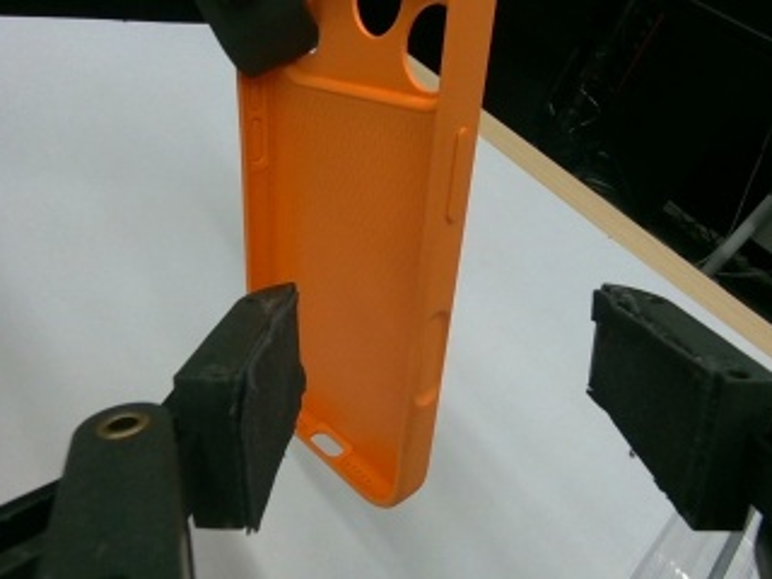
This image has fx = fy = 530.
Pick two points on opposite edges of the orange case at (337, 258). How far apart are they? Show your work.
True size ≈ 12.1 cm
Edge pixels: (311, 447), (368, 33)
Apparent size = √((368 − 311)² + (447 − 33)²) = 418 px
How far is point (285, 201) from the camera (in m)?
0.155
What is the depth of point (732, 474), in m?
0.071
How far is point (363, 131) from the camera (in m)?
0.127
